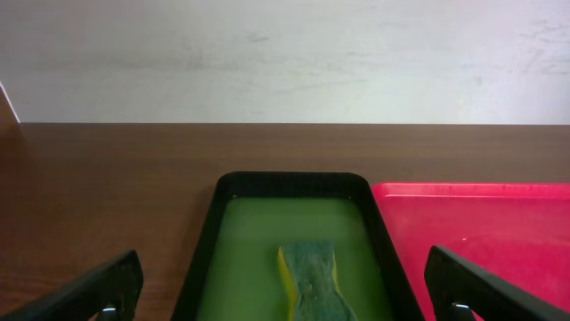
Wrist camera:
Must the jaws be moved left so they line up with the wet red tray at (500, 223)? no
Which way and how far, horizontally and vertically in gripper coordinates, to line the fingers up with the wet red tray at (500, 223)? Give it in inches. right by 10.4 / down by 6.0
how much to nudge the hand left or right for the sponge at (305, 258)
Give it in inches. right by 0.8
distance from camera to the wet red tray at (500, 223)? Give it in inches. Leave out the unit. 13.9
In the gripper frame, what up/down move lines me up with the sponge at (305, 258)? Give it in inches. down by 5.0
